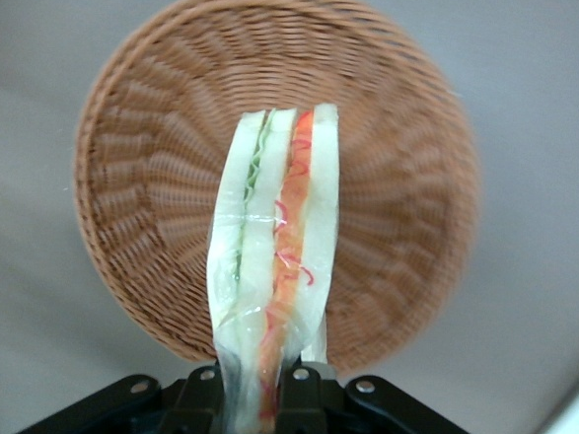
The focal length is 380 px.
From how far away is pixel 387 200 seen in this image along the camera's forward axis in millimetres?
299

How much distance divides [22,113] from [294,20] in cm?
25.9

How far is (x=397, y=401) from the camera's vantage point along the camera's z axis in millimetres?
101

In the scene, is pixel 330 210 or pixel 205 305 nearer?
pixel 330 210

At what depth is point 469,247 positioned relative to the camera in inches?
10.01

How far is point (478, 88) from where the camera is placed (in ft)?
0.919

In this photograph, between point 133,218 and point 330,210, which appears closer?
point 330,210

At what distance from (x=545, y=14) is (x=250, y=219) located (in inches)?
10.25

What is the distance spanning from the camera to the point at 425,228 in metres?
0.281

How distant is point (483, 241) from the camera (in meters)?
0.310

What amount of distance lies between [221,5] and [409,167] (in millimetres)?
169

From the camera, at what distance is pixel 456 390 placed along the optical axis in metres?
0.350

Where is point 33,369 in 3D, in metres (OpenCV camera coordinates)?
(-0.281, 0.167, 0.419)

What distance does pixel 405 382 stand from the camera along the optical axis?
14.02 inches

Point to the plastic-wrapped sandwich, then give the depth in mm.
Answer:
(273,286), 144 mm

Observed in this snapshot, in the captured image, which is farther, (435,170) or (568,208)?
(568,208)

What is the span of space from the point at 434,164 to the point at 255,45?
0.151 metres

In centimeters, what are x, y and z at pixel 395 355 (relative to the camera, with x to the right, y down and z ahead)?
(9.8, 12.8, 35.0)
